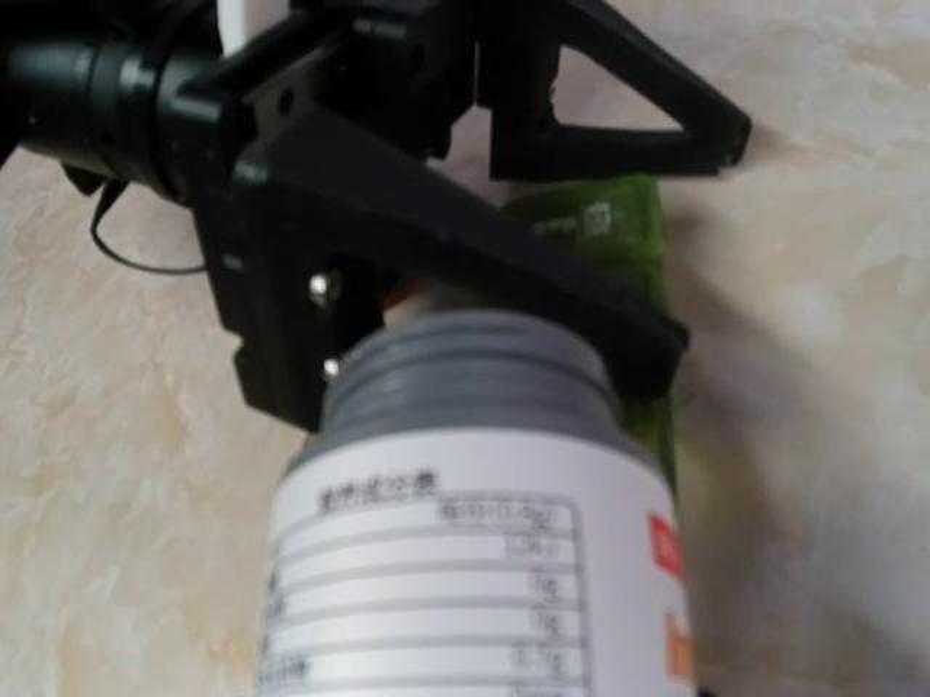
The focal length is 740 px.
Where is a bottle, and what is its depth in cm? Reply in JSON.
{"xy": [475, 537], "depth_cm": 6.7}
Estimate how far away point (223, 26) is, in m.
0.145
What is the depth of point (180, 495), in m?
0.208
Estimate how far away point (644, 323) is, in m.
0.121
